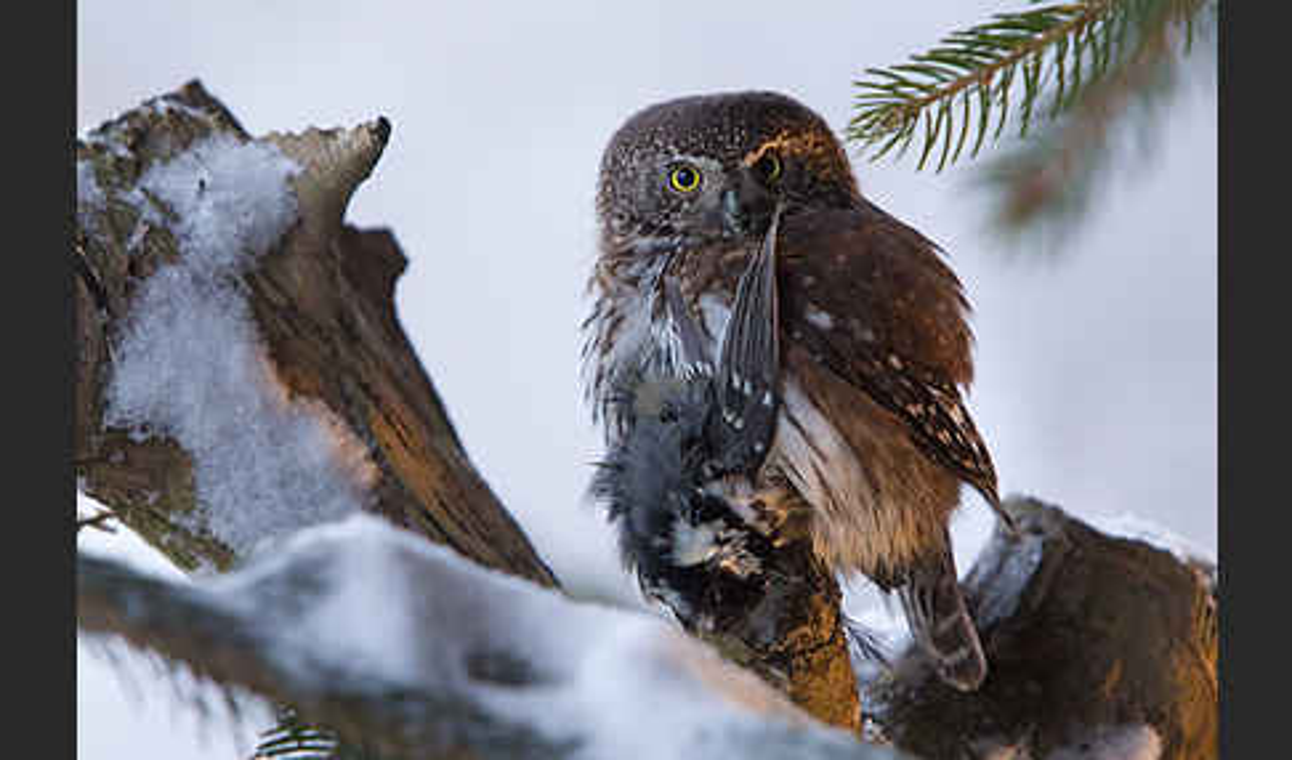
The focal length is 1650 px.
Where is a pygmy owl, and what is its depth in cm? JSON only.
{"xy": [825, 333], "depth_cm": 39.5}
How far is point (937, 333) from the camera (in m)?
0.414
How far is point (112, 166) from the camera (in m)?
0.400
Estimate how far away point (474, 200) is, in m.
0.513
